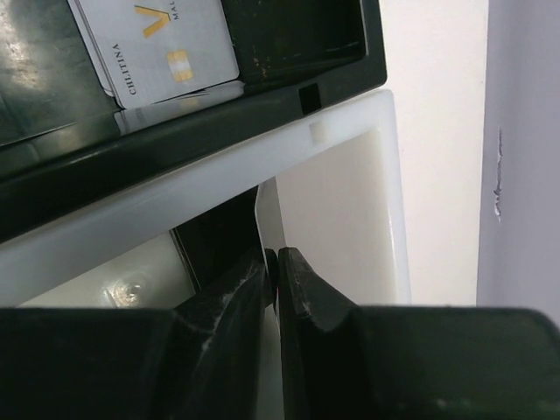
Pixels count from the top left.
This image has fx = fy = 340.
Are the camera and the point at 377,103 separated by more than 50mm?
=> Yes
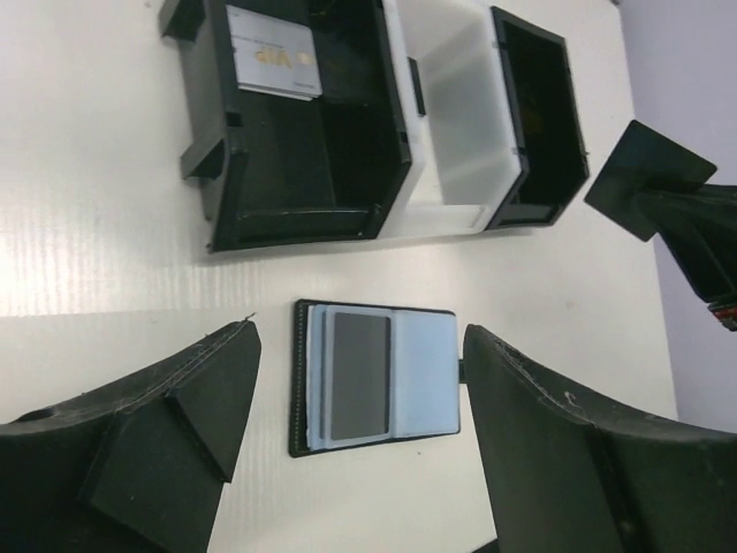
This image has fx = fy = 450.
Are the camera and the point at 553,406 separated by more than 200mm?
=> No
